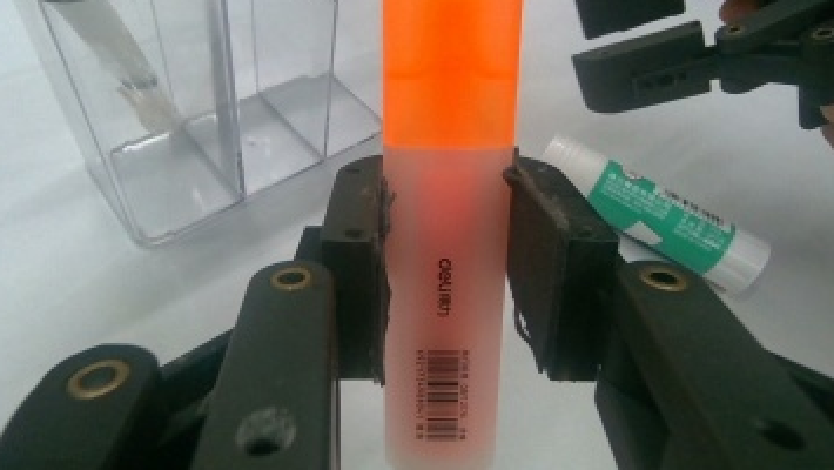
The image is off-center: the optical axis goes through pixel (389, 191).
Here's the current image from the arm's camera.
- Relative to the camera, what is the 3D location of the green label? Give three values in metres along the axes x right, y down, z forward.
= (0.106, 0.008, 0.212)
